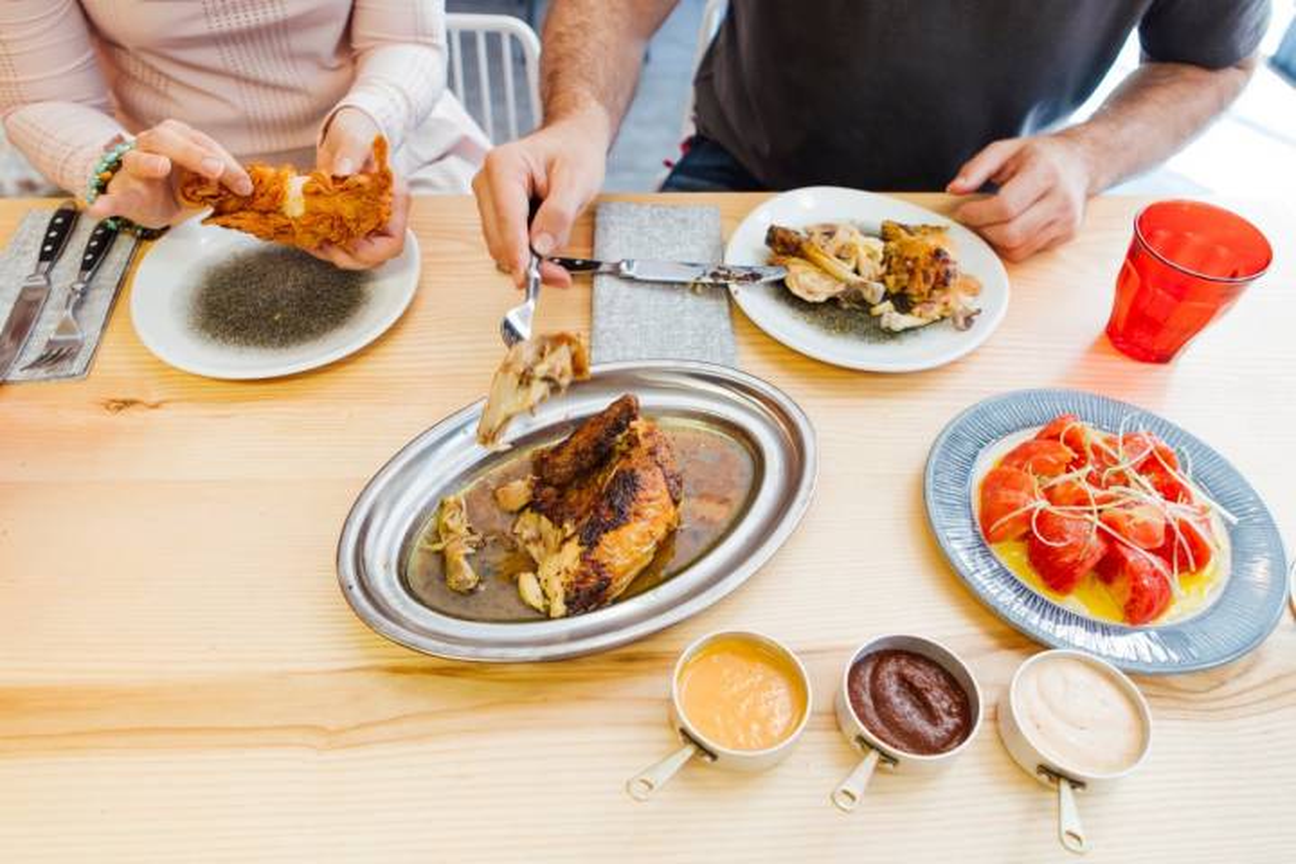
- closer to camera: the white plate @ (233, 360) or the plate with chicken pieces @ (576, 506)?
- The plate with chicken pieces.
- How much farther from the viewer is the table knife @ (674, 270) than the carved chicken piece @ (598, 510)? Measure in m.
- 0.206m.
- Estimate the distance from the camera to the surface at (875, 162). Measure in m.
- 1.174m.
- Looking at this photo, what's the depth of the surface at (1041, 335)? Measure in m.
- 0.914m.
